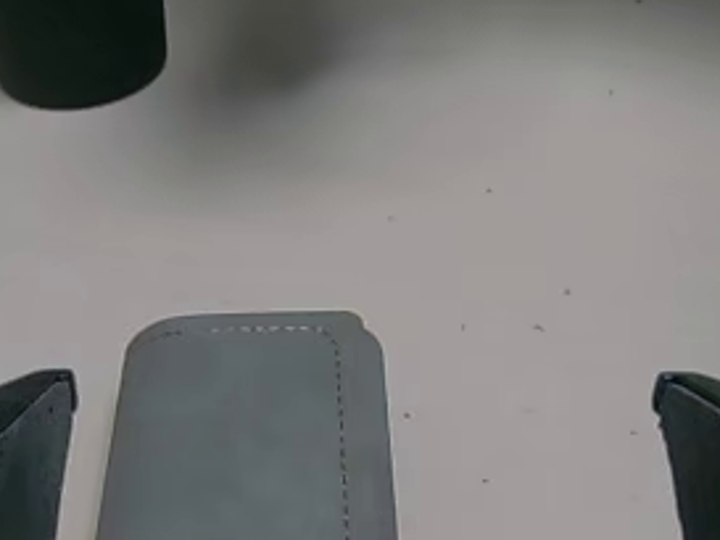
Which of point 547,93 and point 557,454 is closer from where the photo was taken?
point 557,454

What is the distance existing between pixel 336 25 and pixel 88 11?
3.89 inches

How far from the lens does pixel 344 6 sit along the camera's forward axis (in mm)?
398

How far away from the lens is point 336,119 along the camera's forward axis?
339 millimetres

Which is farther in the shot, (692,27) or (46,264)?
(692,27)

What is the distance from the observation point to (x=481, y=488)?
0.226 metres

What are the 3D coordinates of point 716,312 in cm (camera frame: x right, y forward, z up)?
(8.9, 26.7, -1.1)

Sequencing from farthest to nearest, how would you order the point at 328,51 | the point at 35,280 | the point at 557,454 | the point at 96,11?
the point at 328,51
the point at 96,11
the point at 35,280
the point at 557,454

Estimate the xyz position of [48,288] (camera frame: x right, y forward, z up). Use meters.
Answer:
(-0.085, 0.278, -0.005)

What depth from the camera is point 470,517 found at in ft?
0.721

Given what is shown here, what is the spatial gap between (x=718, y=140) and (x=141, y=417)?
0.673ft

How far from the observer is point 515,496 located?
22.4cm

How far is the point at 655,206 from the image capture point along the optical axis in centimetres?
30.1

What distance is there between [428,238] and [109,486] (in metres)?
0.127

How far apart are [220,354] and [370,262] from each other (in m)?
0.075

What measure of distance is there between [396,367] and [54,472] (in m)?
0.146

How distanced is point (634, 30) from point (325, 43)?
0.357 ft

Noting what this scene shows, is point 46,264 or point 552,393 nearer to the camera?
point 552,393

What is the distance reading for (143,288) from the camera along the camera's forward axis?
0.277 m

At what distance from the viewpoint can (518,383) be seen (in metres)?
0.250

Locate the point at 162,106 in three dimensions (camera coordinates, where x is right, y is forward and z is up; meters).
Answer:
(-0.066, 0.346, 0.054)

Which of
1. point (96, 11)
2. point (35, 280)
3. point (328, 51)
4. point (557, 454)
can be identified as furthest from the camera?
point (328, 51)

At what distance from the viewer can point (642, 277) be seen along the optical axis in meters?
0.278
